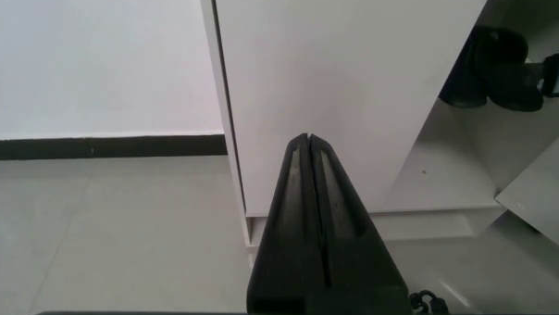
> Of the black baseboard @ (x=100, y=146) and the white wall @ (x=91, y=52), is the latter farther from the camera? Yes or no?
No
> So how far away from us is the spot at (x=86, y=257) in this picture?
55cm
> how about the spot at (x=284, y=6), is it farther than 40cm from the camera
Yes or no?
No
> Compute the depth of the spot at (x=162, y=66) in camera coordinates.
52cm
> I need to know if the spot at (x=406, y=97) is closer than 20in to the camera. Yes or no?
Yes
